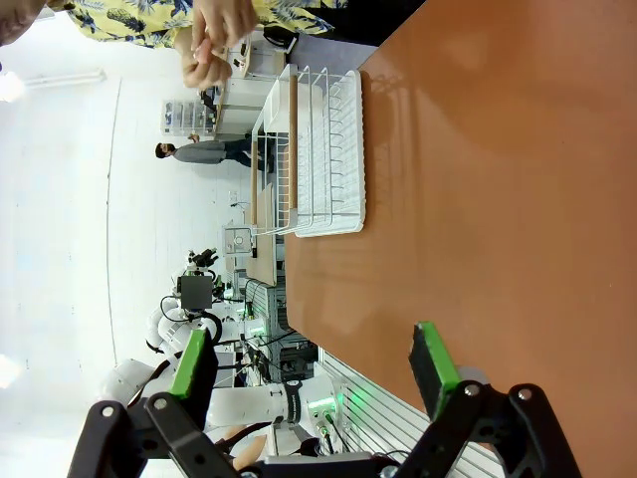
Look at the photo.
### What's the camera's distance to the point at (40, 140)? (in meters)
The distance from the camera to the point at (40, 140) is 3.94 m.

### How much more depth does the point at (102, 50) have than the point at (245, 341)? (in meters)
The depth gap between the point at (245, 341) and the farther point at (102, 50) is 1.82 m.

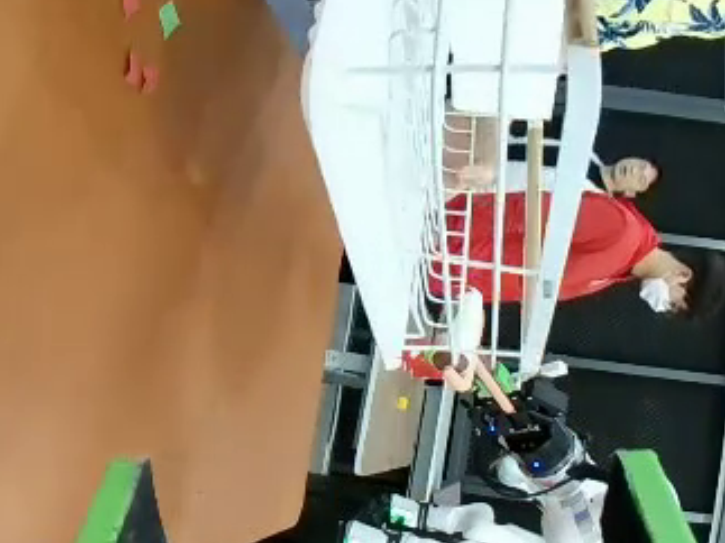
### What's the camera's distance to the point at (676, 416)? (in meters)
The distance from the camera to the point at (676, 416) is 3.48 m.

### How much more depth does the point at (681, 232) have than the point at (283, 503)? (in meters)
The depth gap between the point at (283, 503) and the farther point at (681, 232) is 2.61 m.

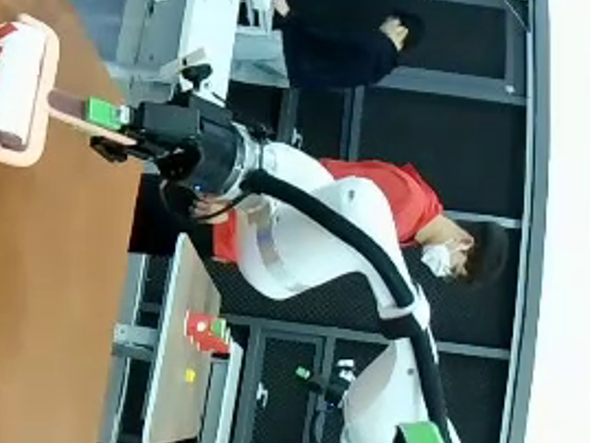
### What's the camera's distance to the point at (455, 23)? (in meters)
The distance from the camera to the point at (455, 23) is 4.19 m.

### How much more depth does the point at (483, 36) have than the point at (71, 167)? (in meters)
The depth gap between the point at (71, 167) and the farther point at (483, 36) is 3.23 m.

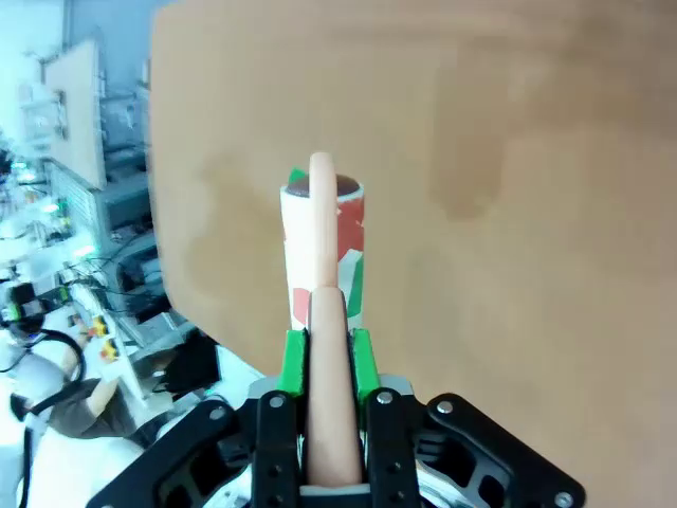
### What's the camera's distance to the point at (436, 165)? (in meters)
The distance from the camera to the point at (436, 165) is 0.31 m.

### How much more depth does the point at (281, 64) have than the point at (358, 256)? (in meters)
The depth gap between the point at (358, 256) and the farther point at (281, 64) is 0.17 m.

